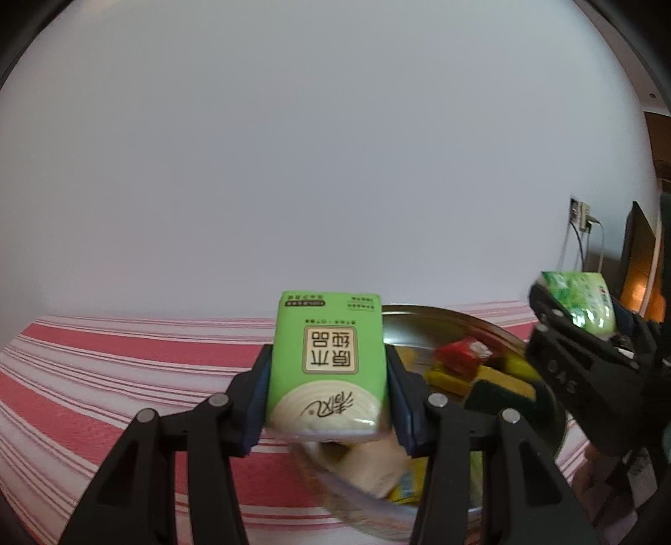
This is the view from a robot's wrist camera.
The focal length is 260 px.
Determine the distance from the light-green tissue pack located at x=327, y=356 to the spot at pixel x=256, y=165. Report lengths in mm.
Around 331 mm.
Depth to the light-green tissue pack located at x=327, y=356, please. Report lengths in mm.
Around 100 mm.
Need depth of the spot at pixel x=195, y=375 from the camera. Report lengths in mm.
Around 272 mm.
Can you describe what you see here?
A black gripper holds up a green pack with Chinese characters in front of a bowl of assorted items, with a second black gripper holding another green pack on the right and a plain pale wall behind.
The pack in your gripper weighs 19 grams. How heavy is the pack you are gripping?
19 grams
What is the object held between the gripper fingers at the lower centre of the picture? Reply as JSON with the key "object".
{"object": "green tissue pack"}
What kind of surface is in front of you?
It is a surface covered with a red and white striped cloth.
